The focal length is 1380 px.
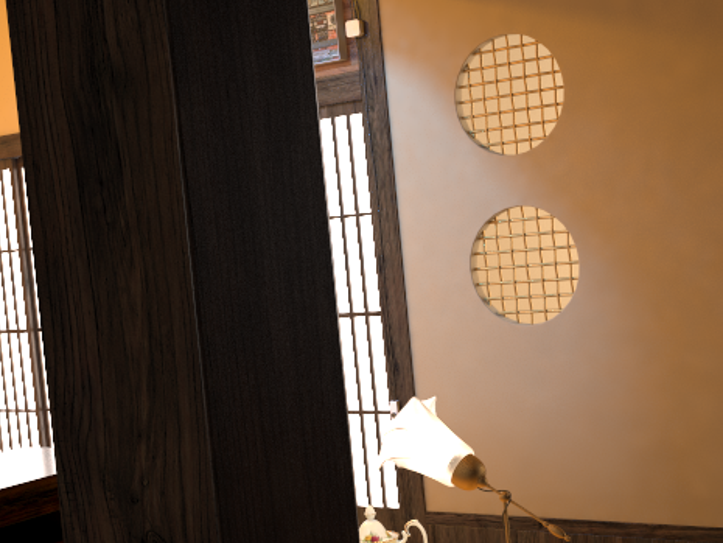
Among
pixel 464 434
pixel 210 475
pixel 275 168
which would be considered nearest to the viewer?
pixel 210 475

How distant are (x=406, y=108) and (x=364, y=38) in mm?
317

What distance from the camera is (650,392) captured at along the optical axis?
4.67 metres

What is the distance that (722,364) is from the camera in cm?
453

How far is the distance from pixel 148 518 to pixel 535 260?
18.6ft

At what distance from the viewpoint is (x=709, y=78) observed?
4473mm

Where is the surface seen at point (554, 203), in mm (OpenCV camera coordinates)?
(658, -234, 4805)

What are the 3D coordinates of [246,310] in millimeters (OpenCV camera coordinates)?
(-54, 18, 645)

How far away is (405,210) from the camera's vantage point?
5138 millimetres

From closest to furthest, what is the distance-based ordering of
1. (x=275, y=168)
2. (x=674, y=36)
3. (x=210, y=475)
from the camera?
(x=210, y=475) → (x=275, y=168) → (x=674, y=36)

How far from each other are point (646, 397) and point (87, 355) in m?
4.18

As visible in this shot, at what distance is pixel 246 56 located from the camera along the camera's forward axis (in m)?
0.66

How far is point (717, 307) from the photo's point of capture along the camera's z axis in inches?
178

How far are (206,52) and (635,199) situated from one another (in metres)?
4.13

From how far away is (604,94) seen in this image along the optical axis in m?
4.67

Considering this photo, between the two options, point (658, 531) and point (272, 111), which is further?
point (658, 531)

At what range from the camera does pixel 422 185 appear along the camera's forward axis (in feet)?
16.7

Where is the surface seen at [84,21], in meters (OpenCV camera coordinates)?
(-0.13, -0.12, 0.64)

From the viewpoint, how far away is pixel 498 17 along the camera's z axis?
4.86 m

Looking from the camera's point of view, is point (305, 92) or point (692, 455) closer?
point (305, 92)

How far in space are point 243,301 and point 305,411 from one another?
7 cm

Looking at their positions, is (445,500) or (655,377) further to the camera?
(445,500)

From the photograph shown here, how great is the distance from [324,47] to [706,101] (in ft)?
4.89
